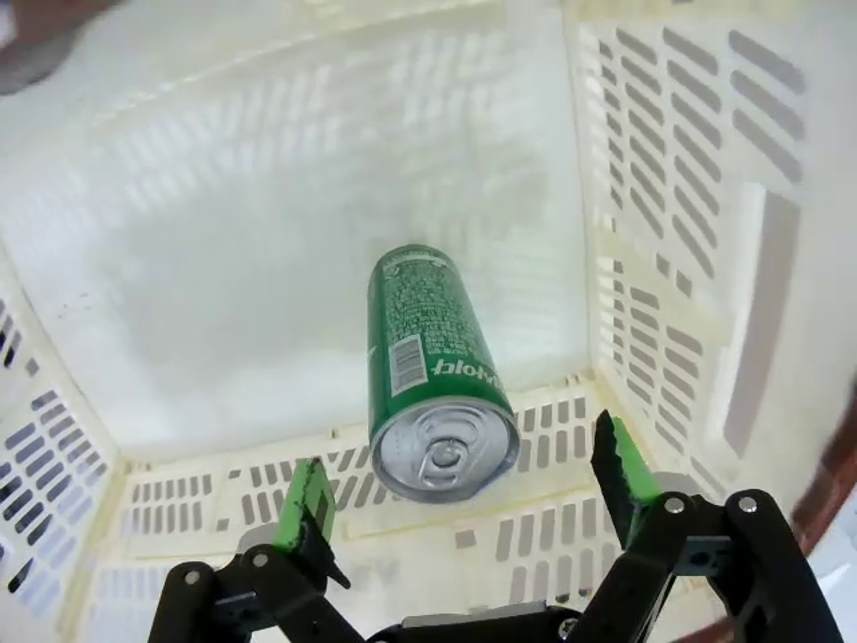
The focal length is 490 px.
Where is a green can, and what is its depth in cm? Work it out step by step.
Location: (430, 361)
Edges: (367, 374), (497, 372)
Span in pixels = √((497 − 367)² + (374 − 372)²) = 130 px
True span ≈ 4.9 cm
Distance from the camera = focal length × true span / span in pixels = 490 × 4.9 / 130 = 18.5 cm
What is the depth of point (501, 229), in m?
0.259
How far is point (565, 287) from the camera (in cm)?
28.2
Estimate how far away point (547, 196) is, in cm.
25.0
